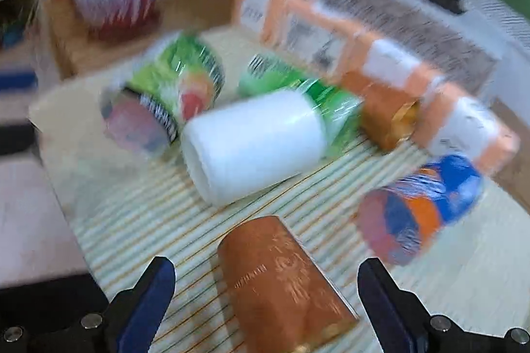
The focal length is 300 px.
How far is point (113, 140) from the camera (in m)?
0.275
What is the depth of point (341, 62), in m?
0.354
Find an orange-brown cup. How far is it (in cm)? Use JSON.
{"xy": [286, 306], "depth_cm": 14.4}
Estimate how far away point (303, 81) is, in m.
0.271
